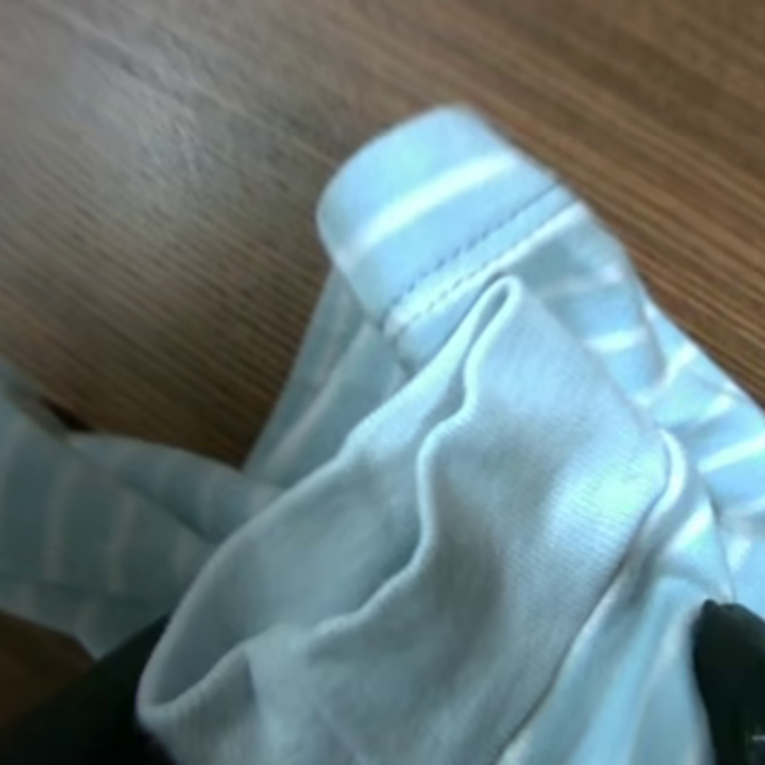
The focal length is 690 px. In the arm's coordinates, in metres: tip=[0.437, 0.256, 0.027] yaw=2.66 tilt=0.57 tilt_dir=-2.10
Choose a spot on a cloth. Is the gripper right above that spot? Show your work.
Cloth: at (521, 481)
Spot straight below the gripper: (474, 633)
Gap right in the picture ≈ 0.005 m
Gap up in the picture ≈ 0.021 m
Picture right, in the arm's axes = (cos(yaw), sin(yaw)) = (cos(2.66), sin(2.66)) = (-0.886, 0.463)
Picture up, in the arm's axes = (-sin(yaw), cos(yaw)) = (-0.463, -0.886)
Move = gap right * picture right + gap up * picture up = 0.005 * (-0.886, 0.463) + 0.021 * (-0.463, -0.886) = (-0.014, -0.016) m
Target = tip + move = (0.437, 0.256) + (-0.014, -0.016) = (0.423, 0.240) m
Length of the move = sqrt((-0.014)^2 + (-0.016)^2) = 0.021 m
Lined up (within 0.02 m)? 0.021 >= 0.02, so no
